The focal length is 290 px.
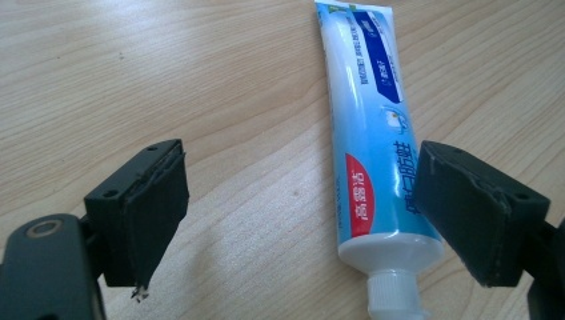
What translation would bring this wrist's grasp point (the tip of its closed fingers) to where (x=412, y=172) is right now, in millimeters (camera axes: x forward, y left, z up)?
(2, -41, -3)

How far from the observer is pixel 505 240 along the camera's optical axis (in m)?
0.06

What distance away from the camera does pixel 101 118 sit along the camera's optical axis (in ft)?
0.51

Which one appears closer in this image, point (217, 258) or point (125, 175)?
point (125, 175)

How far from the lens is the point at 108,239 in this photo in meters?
0.07

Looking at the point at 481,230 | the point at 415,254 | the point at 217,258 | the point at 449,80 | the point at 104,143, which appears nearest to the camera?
the point at 481,230

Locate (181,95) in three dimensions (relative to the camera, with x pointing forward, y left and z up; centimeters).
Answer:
(16.9, 5.9, 3.8)

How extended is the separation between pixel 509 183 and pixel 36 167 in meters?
0.19

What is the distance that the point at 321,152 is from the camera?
157mm

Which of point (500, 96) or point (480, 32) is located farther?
point (480, 32)

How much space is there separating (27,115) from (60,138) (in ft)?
0.08

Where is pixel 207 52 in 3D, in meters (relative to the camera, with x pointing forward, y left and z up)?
(0.188, 0.049, 0.070)

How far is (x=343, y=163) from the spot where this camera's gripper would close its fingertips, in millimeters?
22

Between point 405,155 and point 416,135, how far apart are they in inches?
2.33

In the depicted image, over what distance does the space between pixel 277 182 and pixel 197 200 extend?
0.04m

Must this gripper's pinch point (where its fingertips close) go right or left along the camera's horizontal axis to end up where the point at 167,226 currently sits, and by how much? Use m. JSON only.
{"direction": "left", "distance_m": 0.044}

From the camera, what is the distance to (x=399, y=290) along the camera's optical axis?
100 millimetres

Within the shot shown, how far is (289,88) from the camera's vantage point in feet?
0.58

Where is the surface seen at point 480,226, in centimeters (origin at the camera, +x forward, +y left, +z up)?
(7.0, -4.8, -1.6)

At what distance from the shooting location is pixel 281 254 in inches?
5.05

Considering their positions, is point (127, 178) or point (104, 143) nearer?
point (127, 178)

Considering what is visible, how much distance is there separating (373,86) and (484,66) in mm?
124

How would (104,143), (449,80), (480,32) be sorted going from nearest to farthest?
(104,143)
(449,80)
(480,32)

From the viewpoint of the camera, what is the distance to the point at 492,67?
20.5 centimetres

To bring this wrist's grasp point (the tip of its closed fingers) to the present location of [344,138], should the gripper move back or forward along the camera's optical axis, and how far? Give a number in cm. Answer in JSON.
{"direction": "forward", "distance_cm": 2.1}

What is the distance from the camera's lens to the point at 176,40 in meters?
0.19

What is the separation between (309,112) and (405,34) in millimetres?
112
